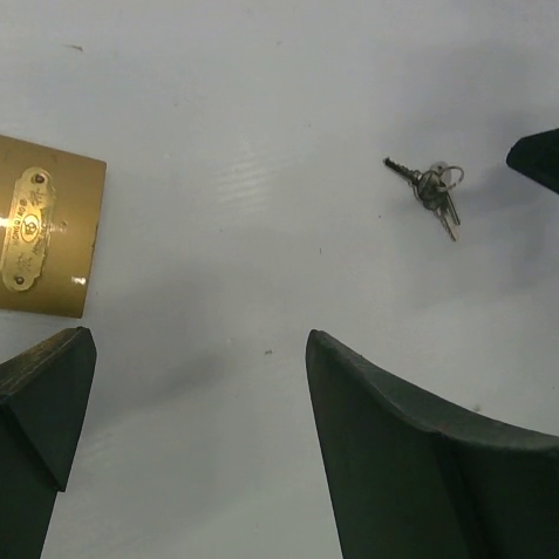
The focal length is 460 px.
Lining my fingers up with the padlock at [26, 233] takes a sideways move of 6.8 cm to the left.
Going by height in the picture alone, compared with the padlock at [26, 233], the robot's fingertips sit lower.
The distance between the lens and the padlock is 17.7 cm.
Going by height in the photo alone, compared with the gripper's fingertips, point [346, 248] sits higher.
